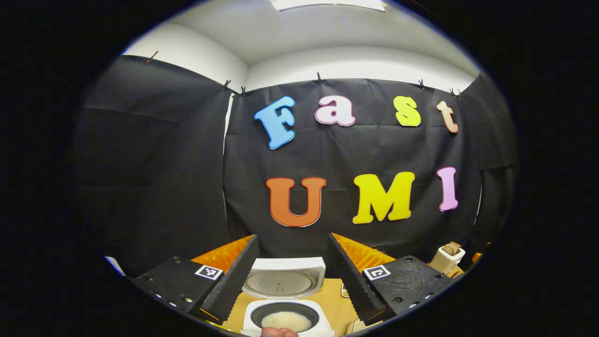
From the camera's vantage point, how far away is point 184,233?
49.1 centimetres

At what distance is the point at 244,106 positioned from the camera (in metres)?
0.86

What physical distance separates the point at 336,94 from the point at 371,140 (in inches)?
14.58

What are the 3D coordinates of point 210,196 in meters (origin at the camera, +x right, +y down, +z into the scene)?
(-0.469, 0.161, 0.685)

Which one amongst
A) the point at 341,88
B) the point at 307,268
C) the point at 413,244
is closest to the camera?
the point at 307,268

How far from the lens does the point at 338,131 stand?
720mm

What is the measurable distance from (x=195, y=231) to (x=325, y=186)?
71.2 cm

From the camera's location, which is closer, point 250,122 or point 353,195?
point 353,195

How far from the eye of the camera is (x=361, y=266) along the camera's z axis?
77 millimetres

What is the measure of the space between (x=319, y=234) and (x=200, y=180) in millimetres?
674

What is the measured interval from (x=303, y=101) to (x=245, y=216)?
81.5 centimetres

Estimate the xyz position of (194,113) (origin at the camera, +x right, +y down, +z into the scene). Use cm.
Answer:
(-56.3, -34.6, 60.9)

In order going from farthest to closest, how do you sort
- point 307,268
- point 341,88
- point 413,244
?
point 341,88, point 413,244, point 307,268

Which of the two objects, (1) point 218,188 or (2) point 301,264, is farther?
(1) point 218,188

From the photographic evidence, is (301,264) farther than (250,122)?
No

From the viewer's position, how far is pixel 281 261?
0.29 metres

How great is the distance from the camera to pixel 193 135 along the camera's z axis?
0.62m

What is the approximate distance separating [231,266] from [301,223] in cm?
67.3

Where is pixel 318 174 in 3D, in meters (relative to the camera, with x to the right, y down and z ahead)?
(0.096, 0.026, 0.728)

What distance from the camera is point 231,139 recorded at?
2.730ft

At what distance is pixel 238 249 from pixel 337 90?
3.065ft

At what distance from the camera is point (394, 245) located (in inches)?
22.39

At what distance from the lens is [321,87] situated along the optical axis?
778 mm
